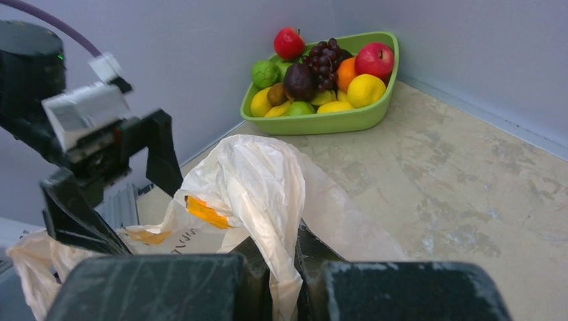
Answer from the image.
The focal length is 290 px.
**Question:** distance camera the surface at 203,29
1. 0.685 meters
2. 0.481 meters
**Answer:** 1. 0.685 meters

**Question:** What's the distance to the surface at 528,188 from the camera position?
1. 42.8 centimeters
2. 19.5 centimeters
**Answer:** 1. 42.8 centimeters

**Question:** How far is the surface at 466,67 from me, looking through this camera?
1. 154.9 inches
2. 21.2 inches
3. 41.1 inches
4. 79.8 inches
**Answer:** 2. 21.2 inches

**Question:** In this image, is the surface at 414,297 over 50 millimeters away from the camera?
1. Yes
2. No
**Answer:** 2. No

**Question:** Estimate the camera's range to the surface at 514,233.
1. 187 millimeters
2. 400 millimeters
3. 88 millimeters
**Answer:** 2. 400 millimeters

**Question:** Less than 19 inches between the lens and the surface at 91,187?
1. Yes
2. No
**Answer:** 1. Yes

